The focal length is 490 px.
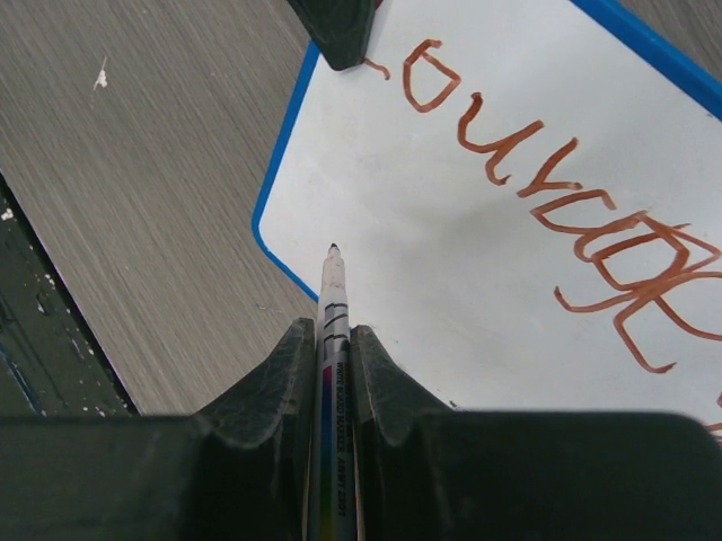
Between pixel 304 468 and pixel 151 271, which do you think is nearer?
pixel 304 468

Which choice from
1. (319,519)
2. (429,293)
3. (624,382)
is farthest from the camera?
(429,293)

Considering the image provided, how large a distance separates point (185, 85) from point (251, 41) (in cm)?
5.2

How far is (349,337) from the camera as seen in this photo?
0.460 ft

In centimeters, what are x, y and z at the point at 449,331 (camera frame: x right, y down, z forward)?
(4.3, 3.0, 24.0)

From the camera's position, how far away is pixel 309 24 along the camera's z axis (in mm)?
176

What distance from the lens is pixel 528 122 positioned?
0.16 m

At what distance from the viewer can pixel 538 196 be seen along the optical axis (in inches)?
6.84

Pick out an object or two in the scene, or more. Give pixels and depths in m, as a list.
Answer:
- marker [331,303]: 0.155 m

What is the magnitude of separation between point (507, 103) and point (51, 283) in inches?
12.76

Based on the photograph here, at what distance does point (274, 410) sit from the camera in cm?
8.2

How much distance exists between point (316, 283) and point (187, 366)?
0.391 ft

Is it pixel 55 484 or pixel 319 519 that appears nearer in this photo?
pixel 55 484

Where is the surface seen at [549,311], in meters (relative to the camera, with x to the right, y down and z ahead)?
(0.076, 0.017, 0.199)

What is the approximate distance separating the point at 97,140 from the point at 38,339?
0.15 m

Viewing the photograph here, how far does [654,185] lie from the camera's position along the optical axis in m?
0.15

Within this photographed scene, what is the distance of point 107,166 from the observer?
32.8cm

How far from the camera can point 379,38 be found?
6.85 inches
